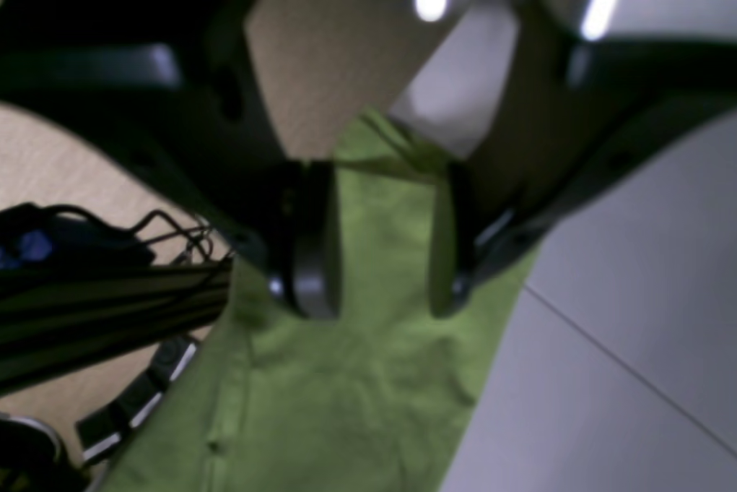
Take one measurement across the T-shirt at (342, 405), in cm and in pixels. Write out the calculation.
Actual size ≈ 13.9 cm
Endpoints: (216, 326), (446, 471)
Apparent size = √((446 − 216)² + (471 − 326)²) = 272 px
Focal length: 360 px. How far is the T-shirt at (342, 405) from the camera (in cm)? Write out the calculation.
Distance = focal length × actual size ÷ apparent size = 360 × 13.9 ÷ 272 = 18.4 cm
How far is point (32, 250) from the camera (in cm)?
26.6
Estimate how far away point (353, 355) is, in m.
0.198
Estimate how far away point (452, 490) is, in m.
0.194
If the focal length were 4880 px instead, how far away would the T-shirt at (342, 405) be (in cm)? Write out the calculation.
Distance = focal length × actual size ÷ apparent size = 4880 × 13.9 ÷ 272 = 249.4 cm
